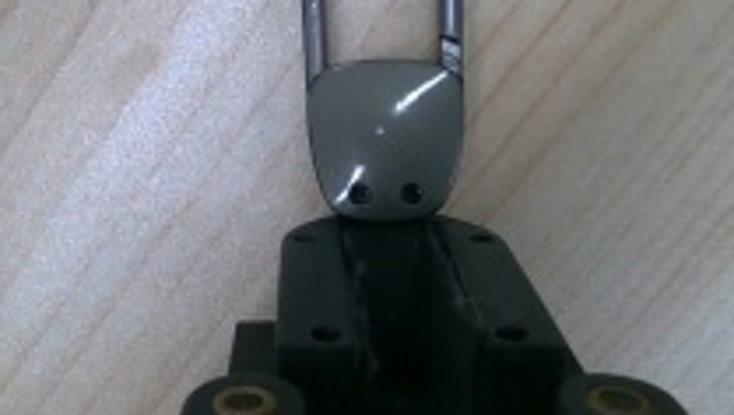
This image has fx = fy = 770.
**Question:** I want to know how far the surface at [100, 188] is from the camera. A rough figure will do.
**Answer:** approximately 0.11 meters

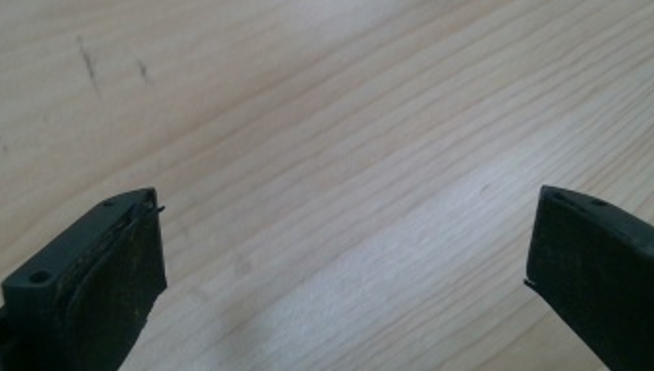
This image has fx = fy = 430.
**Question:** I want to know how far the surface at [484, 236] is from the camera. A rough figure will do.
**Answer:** approximately 0.14 meters

